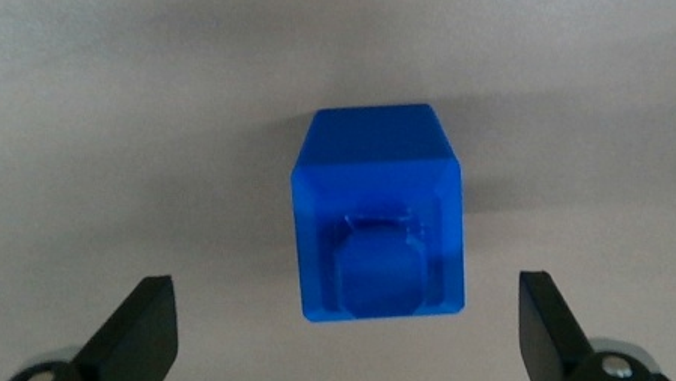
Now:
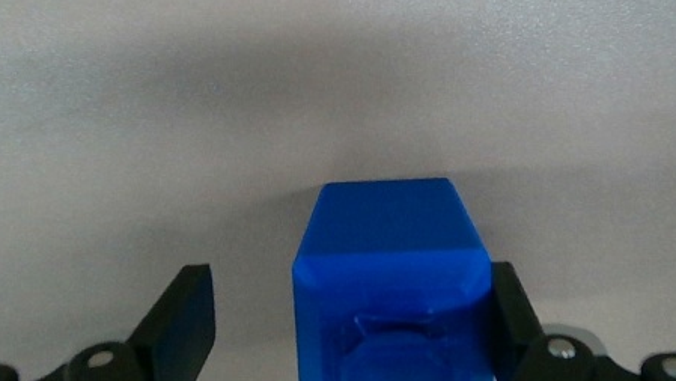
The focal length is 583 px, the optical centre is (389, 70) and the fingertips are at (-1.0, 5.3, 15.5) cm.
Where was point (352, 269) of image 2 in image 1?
[341, 175]
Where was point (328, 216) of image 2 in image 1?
[321, 137]
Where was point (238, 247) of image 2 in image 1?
[241, 166]
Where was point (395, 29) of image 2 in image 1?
out of view
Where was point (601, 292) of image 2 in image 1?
[564, 203]
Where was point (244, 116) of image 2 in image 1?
[242, 50]
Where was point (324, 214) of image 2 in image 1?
[317, 136]
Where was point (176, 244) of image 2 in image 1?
[185, 165]
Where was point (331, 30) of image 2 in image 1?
out of view
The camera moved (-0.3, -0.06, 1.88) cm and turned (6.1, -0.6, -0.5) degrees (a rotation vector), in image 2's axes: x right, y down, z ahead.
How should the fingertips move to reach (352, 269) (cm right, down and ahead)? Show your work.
Match in image 1: (341, 175)
Lens distortion: small
With the camera's turn undone = (341, 175) rotated by (-6.1, 0.6, 0.5) degrees = (345, 240)
Parallax in y = 240 - 269 = -29 px
Pixels from centre = 240 - 70 = 170 px
Depth = (focal length * move down - pixels from centre * move ahead) / parallax = (583 * (-0.06) - 170 * 1.88) / (-29) = (-34.98 - 319.6) / (-29) = -354.58 / (-29) = 12.2 cm
Right of the camera = (x - centre x) * depth / focal length = (352 - 389) * 12.2 / 583 = -0.8 cm
Down from the camera = (y - centre y) * depth / focal length = (269 - 70) * 12.2 / 583 = 4.2 cm
From the fingertips = (right, down, depth) - fingertips = (-0.8, 4.2, 12.2) - (-1.0, 5.3, 15.5) = (0.2, -1.1, -3.3) cm
Between the fingers? maybe
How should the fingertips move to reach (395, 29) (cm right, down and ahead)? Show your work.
Match in image 1: out of view, so can't triangulate
Depth by eye: about 19.5 cm
Right of the camera = (x - centre x) * depth / focal length = (395 - 389) * 19.5 / 583 = 0.2 cm
Down from the camera = (y - centre y) * depth / focal length = (29 - 70) * 19.5 / 583 = -1.4 cm
From the fingertips = (right, down, depth) - fingertips = (0.2, -1.4, 19.5) - (-1.0, 5.3, 15.5) = (1.2, -6.7, 4.0) cm
Between the fingers? no
